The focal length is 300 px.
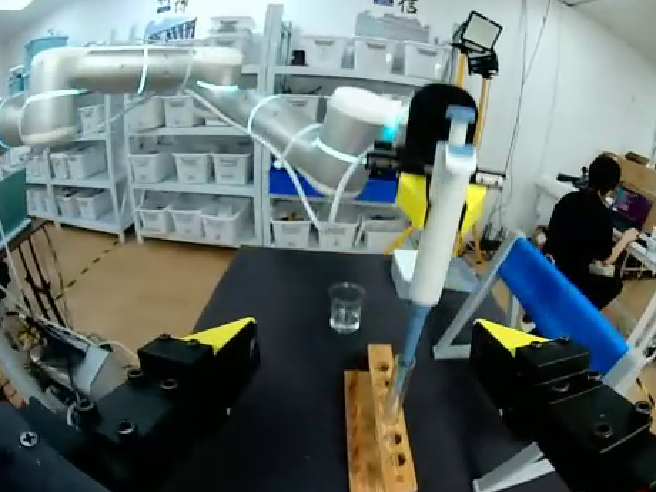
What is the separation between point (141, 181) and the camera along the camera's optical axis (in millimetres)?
2025

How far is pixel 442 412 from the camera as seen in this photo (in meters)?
0.406

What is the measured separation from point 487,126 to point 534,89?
2.092 feet

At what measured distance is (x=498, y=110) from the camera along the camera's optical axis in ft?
6.815

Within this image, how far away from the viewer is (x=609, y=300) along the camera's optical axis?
1.214m

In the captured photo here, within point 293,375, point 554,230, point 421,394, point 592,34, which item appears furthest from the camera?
point 592,34

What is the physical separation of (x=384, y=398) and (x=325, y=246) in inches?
72.33

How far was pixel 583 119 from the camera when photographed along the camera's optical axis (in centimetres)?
197.9

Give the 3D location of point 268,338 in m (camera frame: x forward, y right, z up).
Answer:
(0.558, -0.117, -0.179)

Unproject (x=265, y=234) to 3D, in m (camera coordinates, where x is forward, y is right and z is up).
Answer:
(2.166, -0.453, 0.079)

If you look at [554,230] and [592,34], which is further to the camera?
[592,34]

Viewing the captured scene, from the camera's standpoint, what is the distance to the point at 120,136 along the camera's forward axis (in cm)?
215.0

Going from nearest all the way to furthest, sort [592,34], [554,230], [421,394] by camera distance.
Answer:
[421,394], [554,230], [592,34]

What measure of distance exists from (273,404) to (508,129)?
8.826 feet

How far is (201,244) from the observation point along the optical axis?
7.736 ft

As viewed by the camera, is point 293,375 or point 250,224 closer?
point 293,375

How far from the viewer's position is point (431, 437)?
36.7 cm

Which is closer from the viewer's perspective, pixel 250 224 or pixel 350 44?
pixel 350 44

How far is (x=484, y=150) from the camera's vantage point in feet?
7.392

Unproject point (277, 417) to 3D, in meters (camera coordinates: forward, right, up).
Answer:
(0.405, -0.084, -0.262)

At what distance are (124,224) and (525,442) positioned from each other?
2980 mm

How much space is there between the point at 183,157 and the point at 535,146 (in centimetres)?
299.7

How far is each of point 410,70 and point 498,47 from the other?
1091 millimetres
